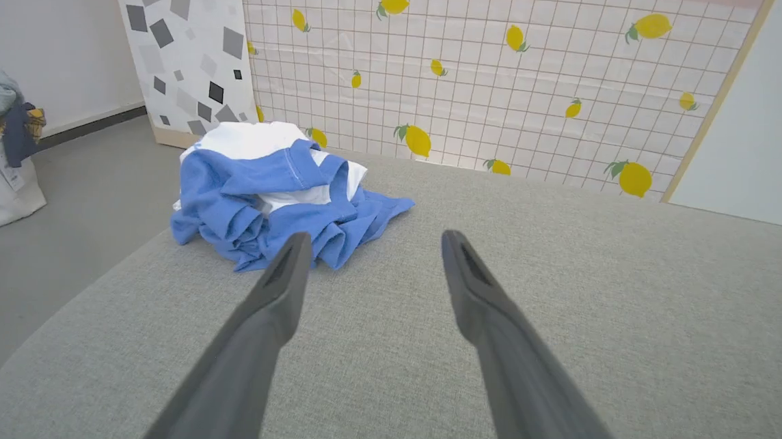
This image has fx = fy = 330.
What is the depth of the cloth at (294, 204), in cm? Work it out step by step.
True size ≈ 23.1 cm
Endpoints: (181, 207), (413, 202)
Size in the image = sqrt((413 - 181)^2 + (207 - 202)^2) = 232 px
Depth = focal length * true size / size in the image = 330 * 23.1 / 232 = 32.9 cm
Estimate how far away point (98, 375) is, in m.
0.231
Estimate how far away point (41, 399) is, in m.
0.224
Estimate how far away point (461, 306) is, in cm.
8.6
